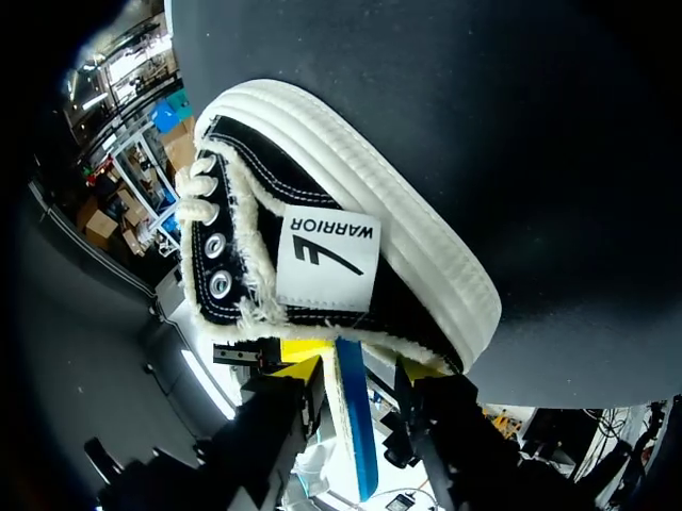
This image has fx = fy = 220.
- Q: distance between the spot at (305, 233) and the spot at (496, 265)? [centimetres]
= 8.1
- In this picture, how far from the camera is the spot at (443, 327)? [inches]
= 3.1
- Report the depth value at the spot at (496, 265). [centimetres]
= 8.5
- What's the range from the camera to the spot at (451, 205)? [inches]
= 3.3
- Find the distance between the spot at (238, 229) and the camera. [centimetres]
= 8.0
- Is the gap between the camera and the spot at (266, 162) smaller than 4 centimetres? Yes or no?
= No
